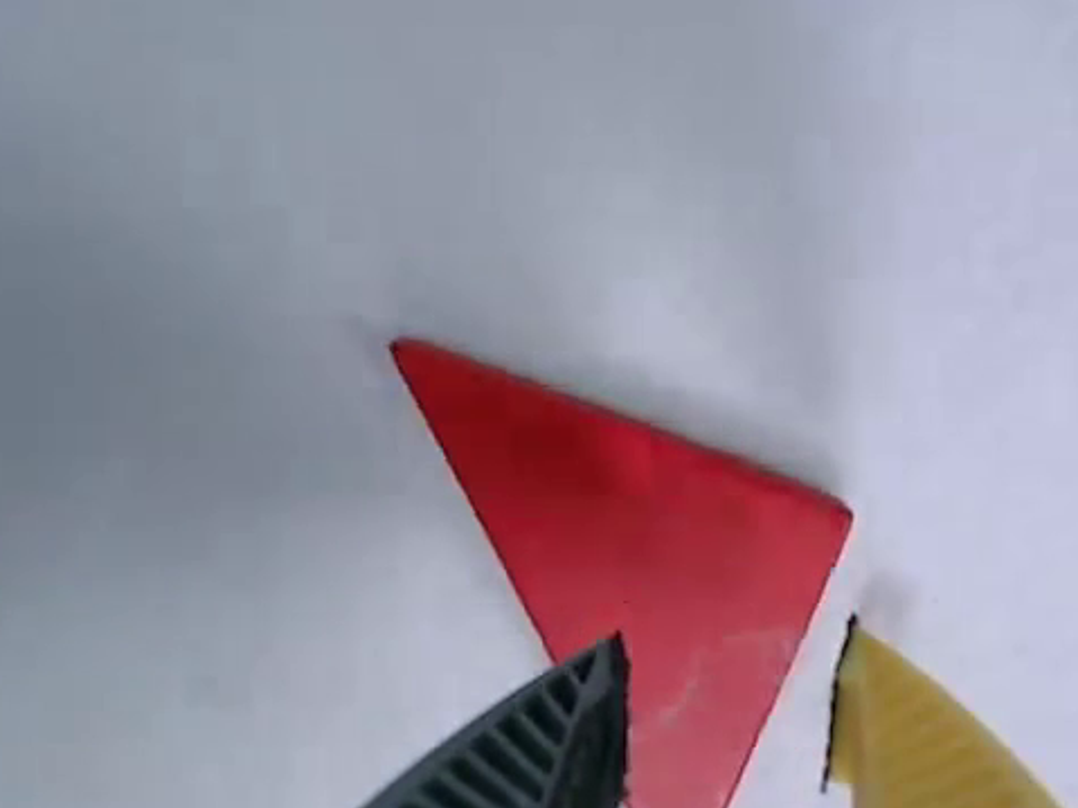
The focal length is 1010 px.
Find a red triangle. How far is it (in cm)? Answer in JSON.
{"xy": [633, 530], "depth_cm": 15.6}
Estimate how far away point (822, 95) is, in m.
0.142
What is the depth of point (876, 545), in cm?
15.9
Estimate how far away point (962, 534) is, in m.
0.159
